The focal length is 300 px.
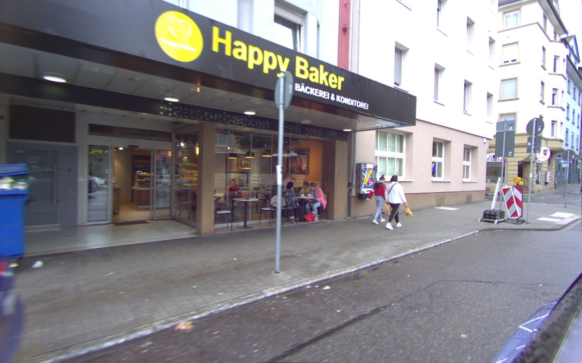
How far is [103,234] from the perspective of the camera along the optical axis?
6.83m

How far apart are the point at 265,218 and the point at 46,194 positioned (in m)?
5.83

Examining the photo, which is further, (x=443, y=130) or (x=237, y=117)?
(x=443, y=130)

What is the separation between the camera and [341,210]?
10.2m

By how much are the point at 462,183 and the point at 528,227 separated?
743 centimetres

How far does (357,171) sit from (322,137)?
5.51 feet

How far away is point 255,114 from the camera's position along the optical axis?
7.81 meters

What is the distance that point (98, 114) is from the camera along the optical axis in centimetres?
815

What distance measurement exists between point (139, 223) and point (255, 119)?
14.0 ft

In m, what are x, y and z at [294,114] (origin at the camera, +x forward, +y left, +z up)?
(7.87, -0.18, 1.59)

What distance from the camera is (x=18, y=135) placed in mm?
7163

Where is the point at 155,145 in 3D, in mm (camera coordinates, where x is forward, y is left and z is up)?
(9158, 4008, 971)

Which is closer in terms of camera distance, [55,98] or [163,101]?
[55,98]

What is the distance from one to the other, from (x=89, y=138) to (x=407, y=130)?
11468 millimetres

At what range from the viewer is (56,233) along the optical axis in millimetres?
7019

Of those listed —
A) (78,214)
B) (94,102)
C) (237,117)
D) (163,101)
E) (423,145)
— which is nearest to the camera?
(94,102)

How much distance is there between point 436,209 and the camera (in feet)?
42.9

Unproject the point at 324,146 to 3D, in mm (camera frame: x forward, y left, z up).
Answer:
(10392, -1280, 1054)

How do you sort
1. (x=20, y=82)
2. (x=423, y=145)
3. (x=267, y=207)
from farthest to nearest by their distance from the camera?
(x=423, y=145) → (x=267, y=207) → (x=20, y=82)

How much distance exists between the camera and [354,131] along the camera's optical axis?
10.4 m

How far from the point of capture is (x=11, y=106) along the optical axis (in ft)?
23.2

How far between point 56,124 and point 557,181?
43365 mm
